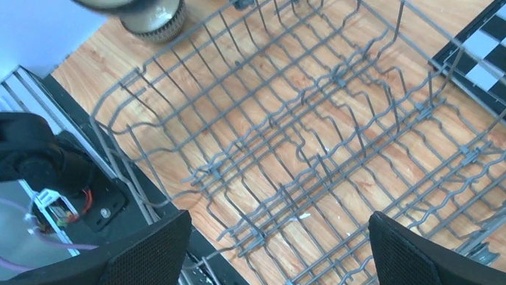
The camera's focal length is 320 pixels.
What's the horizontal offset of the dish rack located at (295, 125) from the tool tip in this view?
1.1 centimetres to the right
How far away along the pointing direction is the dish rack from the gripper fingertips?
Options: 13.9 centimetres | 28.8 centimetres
28.8 centimetres
